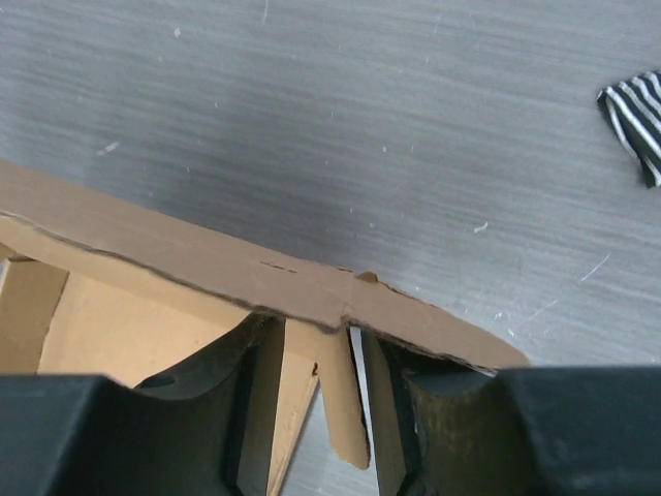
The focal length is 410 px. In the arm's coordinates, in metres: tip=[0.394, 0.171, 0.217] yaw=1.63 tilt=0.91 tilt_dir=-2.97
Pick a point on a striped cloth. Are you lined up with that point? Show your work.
Striped cloth: at (630, 103)
Going straight down, the gripper lands at: (355, 280)
Gap right in the image ~ 0.208 m
Gap up in the image ~ 0.134 m
Image right, in the arm's axes = (cos(yaw), sin(yaw)) = (cos(1.63), sin(1.63)) = (-0.059, 0.998)
Image up, in the arm's axes = (-sin(yaw), cos(yaw)) = (-0.998, -0.059)
Move = gap right * image right + gap up * image up = 0.208 * (-0.059, 0.998) + 0.134 * (-0.998, -0.059) = (-0.146, 0.200) m
New position = tip + move = (0.394, 0.171) + (-0.146, 0.200) = (0.248, 0.371) m
Length of the move = sqrt((-0.146)**2 + 0.200**2) = 0.248 m
Lined up (within 0.02 m)? 0.248 >= 0.02, so no
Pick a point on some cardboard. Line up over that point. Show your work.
Cardboard: at (118, 288)
Going straight down, the gripper lands at: (355, 280)
Gap right in the image ~ -0.209 m
Gap up in the image ~ -0.009 m
Image right, in the arm's axes = (cos(yaw), sin(yaw)) = (cos(1.63), sin(1.63)) = (-0.059, 0.998)
Image up, in the arm's axes = (-sin(yaw), cos(yaw)) = (-0.998, -0.059)
Move = gap right * image right + gap up * image up = -0.209 * (-0.059, 0.998) + (-0.009) * (-0.998, -0.059) = (0.021, -0.208) m
New position = tip + move = (0.394, 0.171) + (0.021, -0.208) = (0.415, -0.037) m
Length of the move = sqrt(0.021**2 + (-0.208)**2) = 0.209 m
Lined up to begin with (within 0.02 m)? 0.209 >= 0.02, so no
